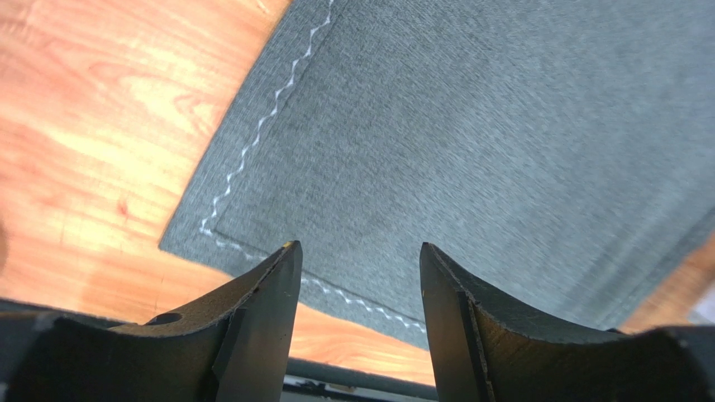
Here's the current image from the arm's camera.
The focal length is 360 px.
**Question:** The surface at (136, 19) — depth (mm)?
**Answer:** 192 mm

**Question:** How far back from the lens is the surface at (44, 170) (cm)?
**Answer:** 21.0 cm

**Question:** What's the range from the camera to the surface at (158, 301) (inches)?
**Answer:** 10.4 in

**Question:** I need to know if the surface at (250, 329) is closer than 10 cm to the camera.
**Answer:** Yes

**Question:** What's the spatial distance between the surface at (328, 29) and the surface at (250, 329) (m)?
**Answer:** 0.194 m

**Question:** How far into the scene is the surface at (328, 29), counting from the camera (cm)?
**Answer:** 22.0 cm

